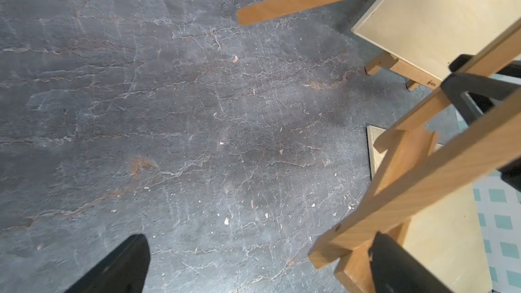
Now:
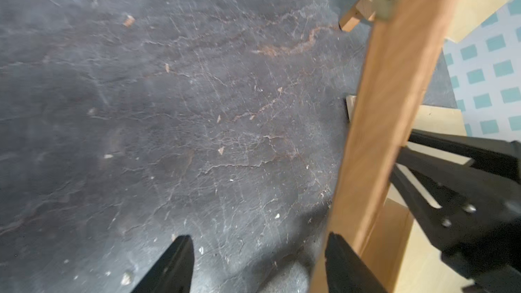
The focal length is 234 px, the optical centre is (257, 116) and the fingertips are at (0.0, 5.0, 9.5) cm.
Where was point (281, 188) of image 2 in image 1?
[317, 186]
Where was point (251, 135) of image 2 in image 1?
[299, 144]
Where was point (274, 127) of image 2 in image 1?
[315, 141]
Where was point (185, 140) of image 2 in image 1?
[261, 140]
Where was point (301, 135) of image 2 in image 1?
[332, 150]
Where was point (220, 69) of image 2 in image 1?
[283, 95]
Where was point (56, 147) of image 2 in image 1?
[198, 133]
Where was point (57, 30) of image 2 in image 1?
[201, 63]
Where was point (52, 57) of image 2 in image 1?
[198, 79]
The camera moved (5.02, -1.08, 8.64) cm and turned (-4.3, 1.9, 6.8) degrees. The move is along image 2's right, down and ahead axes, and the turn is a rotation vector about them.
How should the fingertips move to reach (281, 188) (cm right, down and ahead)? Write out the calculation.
In image 1: (317, 186)
Lens distortion: small
Without the rotation = (317, 186) rotated by (4.3, -1.9, -6.8) degrees = (314, 160)
Disparity in x = 314 - 281 = 33 px
Pixels from centre = 314 - 257 = 57 px
Depth = (focal length * move right - pixels from centre * move ahead) / disparity = (234 * 5.02 - 57 * 8.64) / 33 = (1174.68 - 492.48) / 33 = 682.2 / 33 = 20.7 cm
Right of the camera ≈ 2.2 cm
Down from the camera ≈ 6.0 cm
From the fingertips = (right, down, depth) - fingertips = (2.2, 6.0, 20.7) - (0.0, 5.0, 9.5) = (2.2, 1.0, 11.2) cm
Would the fingertips close on that exact spot? no
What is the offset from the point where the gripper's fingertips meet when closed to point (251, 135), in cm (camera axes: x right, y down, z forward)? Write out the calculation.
In image 1: (299, 144)
Lens distortion: small
Without the rotation = (299, 144) rotated by (4.3, -1.9, -6.8) degrees = (293, 122)
Disparity in x = 293 - 251 = 42 px
Pixels from centre = 293 - 257 = 36 px
Depth = (focal length * move right - pixels from centre * move ahead) / disparity = (234 * 5.02 - 36 * 8.64) / 42 = (1174.68 - 311.04) / 42 = 863.64 / 42 = 20.6 cm
Right of the camera = (x - centre x) * depth / focal length = (251 - 257) * 20.6 / 234 = -0.5 cm
Down from the camera = (y - centre y) * depth / focal length = (135 - 116) * 20.6 / 234 = 1.7 cm
From the fingertips = (right, down, depth) - fingertips = (-0.5, 1.7, 20.6) - (0.0, 5.0, 9.5) = (-0.5, -3.3, 11.1) cm
Would the fingertips close on that exact spot? no
